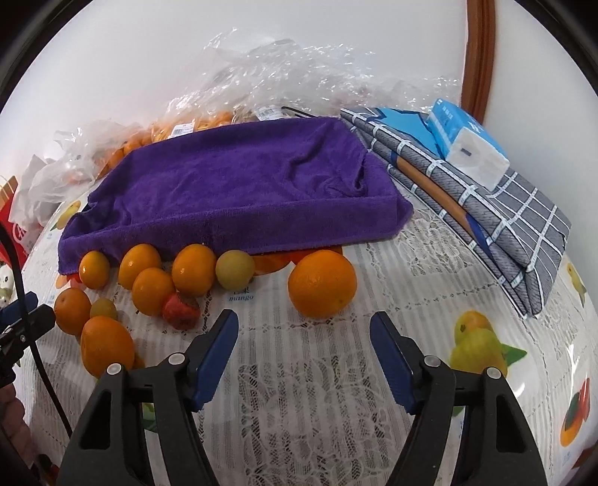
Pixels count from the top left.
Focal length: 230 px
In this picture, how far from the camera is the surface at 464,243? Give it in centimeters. 17.5
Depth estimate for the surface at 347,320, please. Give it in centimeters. 13.9
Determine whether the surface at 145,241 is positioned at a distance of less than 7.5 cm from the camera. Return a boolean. false
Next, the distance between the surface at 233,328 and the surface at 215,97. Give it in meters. 0.426
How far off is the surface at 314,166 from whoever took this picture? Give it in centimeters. 24.6
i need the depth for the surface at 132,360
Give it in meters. 0.103
